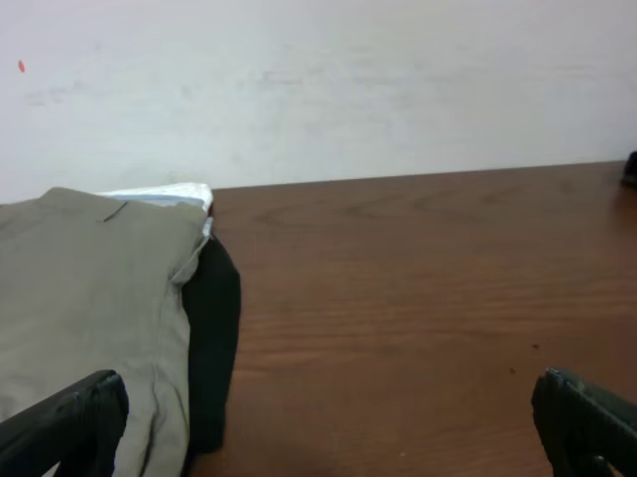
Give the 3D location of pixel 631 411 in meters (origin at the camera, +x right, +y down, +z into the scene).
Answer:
(0.052, 0.029, 0.069)

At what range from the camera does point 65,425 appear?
0.248ft

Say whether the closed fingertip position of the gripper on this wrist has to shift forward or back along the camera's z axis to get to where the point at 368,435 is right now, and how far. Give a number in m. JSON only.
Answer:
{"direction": "forward", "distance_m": 0.179}

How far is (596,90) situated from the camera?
25.93 inches

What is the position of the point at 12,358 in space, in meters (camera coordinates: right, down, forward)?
(-0.219, 0.086, 0.314)

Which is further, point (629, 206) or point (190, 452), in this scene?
point (629, 206)

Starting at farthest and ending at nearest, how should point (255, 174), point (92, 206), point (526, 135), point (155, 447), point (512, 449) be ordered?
1. point (526, 135)
2. point (255, 174)
3. point (92, 206)
4. point (512, 449)
5. point (155, 447)

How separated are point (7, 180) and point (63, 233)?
0.172m

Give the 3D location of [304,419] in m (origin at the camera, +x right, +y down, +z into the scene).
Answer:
(-0.009, 0.120, 0.285)

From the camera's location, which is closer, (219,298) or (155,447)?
(155,447)

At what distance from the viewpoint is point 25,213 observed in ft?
1.563

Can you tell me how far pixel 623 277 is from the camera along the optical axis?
426mm

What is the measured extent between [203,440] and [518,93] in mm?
623

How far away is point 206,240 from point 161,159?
0.187 meters

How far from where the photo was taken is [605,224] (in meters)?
0.525

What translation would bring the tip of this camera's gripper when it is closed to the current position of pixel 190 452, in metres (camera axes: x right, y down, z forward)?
(-0.080, 0.096, 0.166)

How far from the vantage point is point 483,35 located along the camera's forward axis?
580 mm

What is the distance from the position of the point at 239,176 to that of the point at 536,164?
486 mm

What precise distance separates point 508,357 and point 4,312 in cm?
40.8

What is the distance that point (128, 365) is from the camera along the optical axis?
28.4cm

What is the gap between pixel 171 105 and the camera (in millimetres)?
544

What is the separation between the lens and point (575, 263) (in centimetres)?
45.0

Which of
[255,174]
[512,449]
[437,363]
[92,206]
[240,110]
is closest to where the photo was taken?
[512,449]

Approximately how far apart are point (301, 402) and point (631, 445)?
9.94 inches

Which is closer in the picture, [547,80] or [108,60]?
[108,60]

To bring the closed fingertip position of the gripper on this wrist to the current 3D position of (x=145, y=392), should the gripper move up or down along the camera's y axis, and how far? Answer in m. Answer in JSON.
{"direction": "down", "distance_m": 0.060}

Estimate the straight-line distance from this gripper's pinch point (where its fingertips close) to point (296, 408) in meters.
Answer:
0.214
